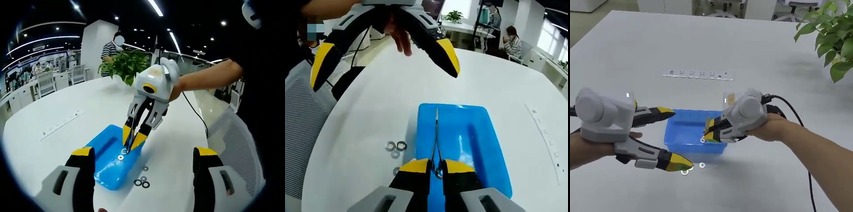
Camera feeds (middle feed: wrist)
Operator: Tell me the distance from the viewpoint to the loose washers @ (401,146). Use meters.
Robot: Somewhere near 0.201 m.
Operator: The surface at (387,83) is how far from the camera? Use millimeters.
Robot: That's 334 mm.
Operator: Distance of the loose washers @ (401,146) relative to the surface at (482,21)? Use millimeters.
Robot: About 1854 mm apart.
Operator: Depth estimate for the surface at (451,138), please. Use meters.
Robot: 0.214 m.
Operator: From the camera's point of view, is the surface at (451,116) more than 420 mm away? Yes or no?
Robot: no
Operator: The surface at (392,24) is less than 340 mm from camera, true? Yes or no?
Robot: yes
